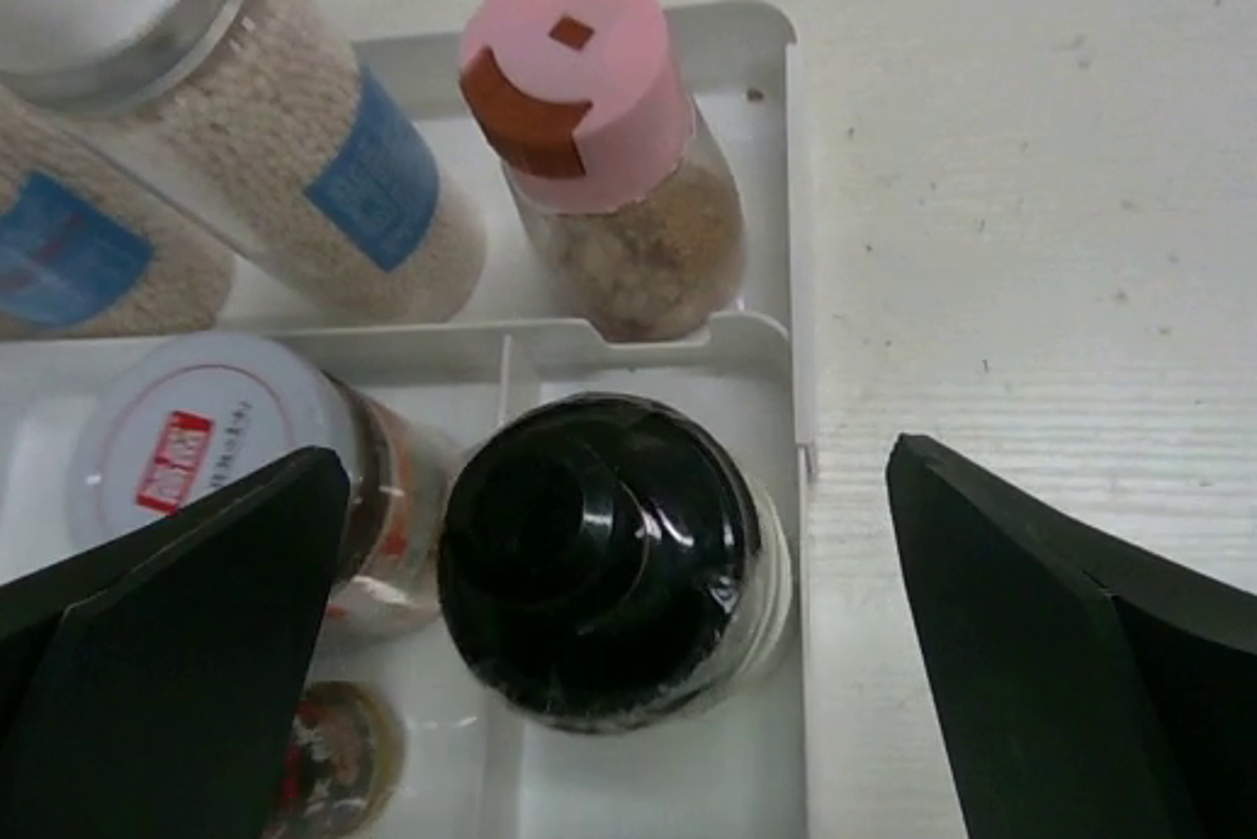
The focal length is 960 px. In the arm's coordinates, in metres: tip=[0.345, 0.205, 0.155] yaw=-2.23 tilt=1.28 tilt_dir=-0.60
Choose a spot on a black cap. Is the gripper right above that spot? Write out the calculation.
Black cap: pixel (601, 536)
Going straight down, the gripper lands at: (614, 463)
Error right in the picture ≈ 0.001 m
Error up in the picture ≈ -0.014 m
Picture right, in the arm's axes = (cos(yaw), sin(yaw)) = (cos(-2.23), sin(-2.23)) = (-0.612, -0.790)
Picture up, in the arm's axes = (-sin(yaw), cos(yaw)) = (0.790, -0.612)
Move = error right × picture right + error up × picture up = 0.001 × (-0.612, -0.790) + (-0.014) × (0.790, -0.612) = (-0.012, 0.008) m
Target = tip + move = (0.345, 0.205) + (-0.012, 0.008) = (0.333, 0.213) m
Distance to move = √((-0.012)² + 0.008²) = 0.014 m
Lined up (within 0.02 m)? 0.014 < 0.02, so yes
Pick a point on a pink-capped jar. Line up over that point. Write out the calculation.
Pink-capped jar: pixel (584, 110)
Going straight down, the gripper lands at: (614, 463)
Error right in the picture ≈ -0.010 m
Error up in the picture ≈ 0.080 m
Picture right, in the arm's axes = (cos(yaw), sin(yaw)) = (cos(-2.23), sin(-2.23)) = (-0.612, -0.790)
Picture up, in the arm's axes = (-sin(yaw), cos(yaw)) = (0.790, -0.612)
Move = error right × picture right + error up × picture up = -0.010 × (-0.612, -0.790) + 0.080 × (0.790, -0.612) = (0.069, -0.041) m
Target = tip + move = (0.345, 0.205) + (0.069, -0.041) = (0.414, 0.164) m
Distance to move = √(0.069² + (-0.041)²) = 0.080 m
Already lined up (within 0.02 m)? 0.080 ≥ 0.02, so no
